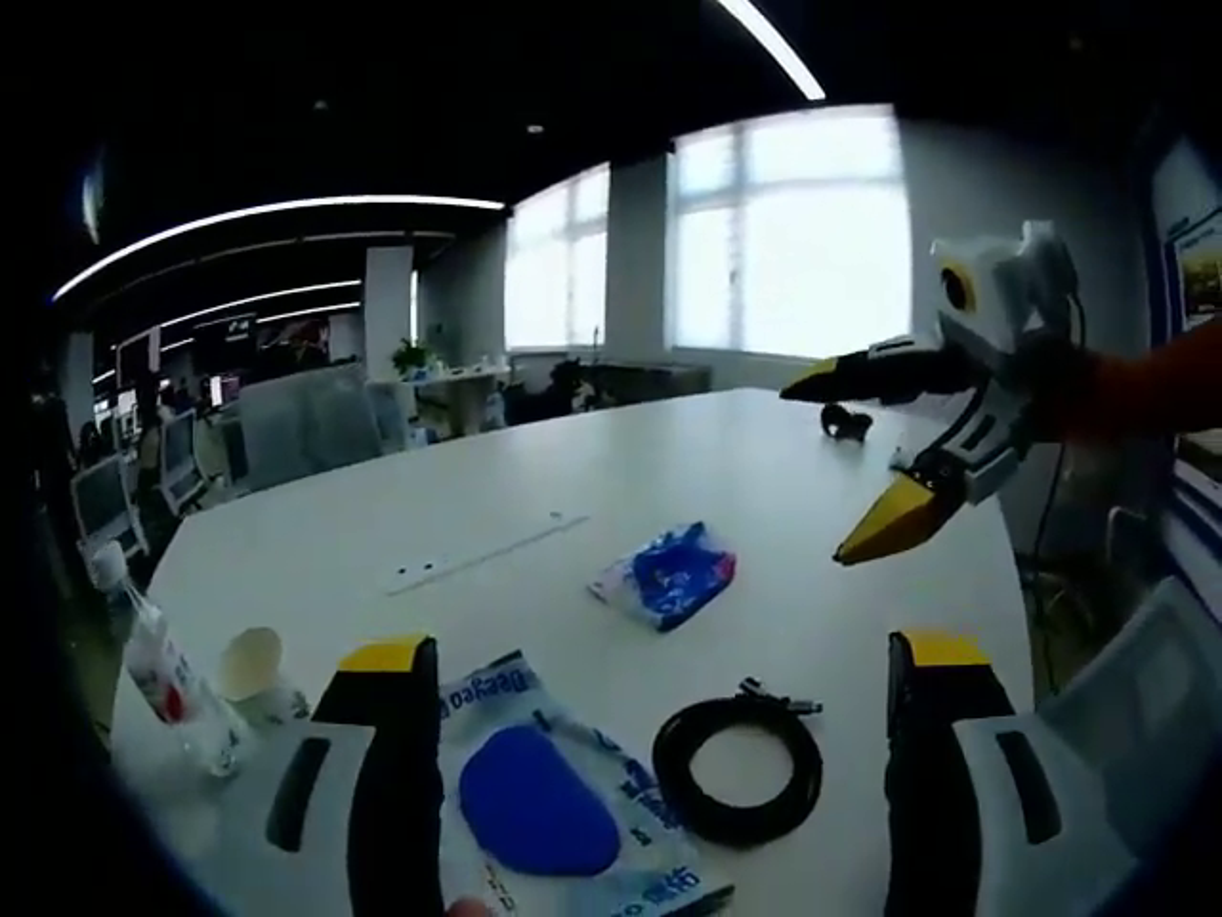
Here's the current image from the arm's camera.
Operator: At a constant speed, which of the blue disc or the crumpled blue wrapper would the camera reach later if heading straight for it?
Robot: the crumpled blue wrapper
Operator: Sorting the crumpled blue wrapper and the blue disc by pixel row counted from the top, largest first, which ends up first in the list: the crumpled blue wrapper or the blue disc?
Robot: the blue disc
Operator: Judging sizes from this photo as if everything were the same distance away, would you overestimate or underestimate the size of the crumpled blue wrapper relative to the blue disc?
Robot: underestimate
